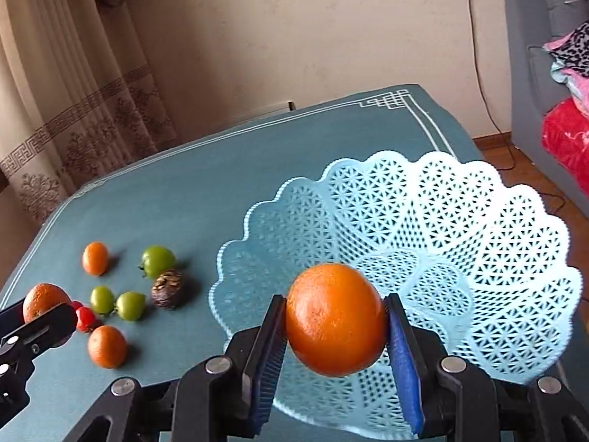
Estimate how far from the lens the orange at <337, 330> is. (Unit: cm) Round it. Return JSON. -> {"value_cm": 10}
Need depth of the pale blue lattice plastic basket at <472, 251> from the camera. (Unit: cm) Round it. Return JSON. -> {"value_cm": 23}
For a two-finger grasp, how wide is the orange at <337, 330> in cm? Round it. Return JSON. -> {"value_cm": 3}
